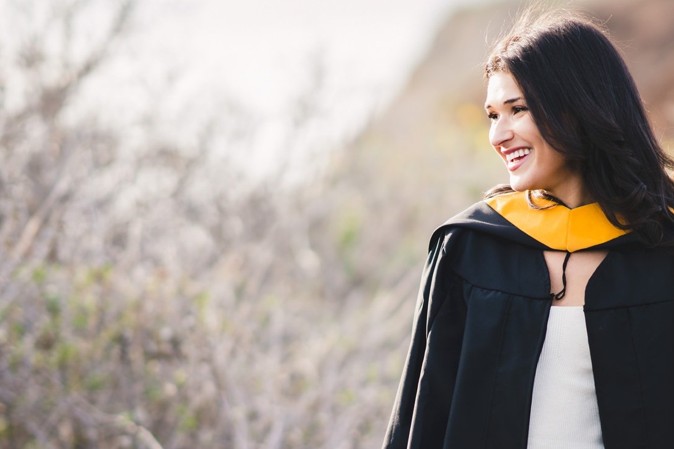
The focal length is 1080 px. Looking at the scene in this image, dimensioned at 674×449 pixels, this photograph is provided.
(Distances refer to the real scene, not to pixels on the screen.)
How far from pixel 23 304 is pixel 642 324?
8.71ft

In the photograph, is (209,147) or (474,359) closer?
(474,359)

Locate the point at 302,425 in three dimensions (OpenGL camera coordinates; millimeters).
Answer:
(-126, -741, -3936)

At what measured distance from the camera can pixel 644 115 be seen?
212cm

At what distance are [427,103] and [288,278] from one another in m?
20.6

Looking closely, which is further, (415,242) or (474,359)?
(415,242)

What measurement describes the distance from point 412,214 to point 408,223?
0.06 metres

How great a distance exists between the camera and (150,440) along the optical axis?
361 centimetres

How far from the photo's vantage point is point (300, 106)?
6338 millimetres

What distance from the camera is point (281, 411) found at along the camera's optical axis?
12.6 ft

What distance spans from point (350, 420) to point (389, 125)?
12.4 metres

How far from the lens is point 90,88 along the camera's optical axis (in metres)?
5.65

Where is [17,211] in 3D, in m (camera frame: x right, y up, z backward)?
(-1.31, 0.05, -4.60)

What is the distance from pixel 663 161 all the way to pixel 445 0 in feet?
113

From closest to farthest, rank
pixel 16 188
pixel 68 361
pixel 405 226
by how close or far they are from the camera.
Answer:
pixel 68 361 < pixel 16 188 < pixel 405 226

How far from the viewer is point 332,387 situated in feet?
13.3

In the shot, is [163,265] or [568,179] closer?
[568,179]

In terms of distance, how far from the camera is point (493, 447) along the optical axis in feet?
6.41

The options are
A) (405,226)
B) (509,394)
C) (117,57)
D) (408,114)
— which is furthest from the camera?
(408,114)

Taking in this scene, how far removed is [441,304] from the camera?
213 centimetres

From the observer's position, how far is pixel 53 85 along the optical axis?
552 centimetres

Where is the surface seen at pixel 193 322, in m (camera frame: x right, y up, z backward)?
(-0.54, -0.38, -4.15)

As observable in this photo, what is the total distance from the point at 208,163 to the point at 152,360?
2115 millimetres
